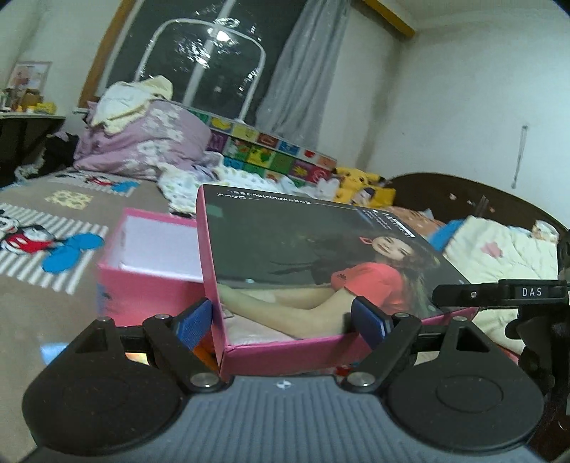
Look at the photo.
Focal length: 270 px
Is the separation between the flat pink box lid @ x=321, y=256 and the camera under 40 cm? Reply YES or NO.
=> YES
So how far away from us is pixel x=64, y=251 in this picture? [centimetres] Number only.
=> 36.5
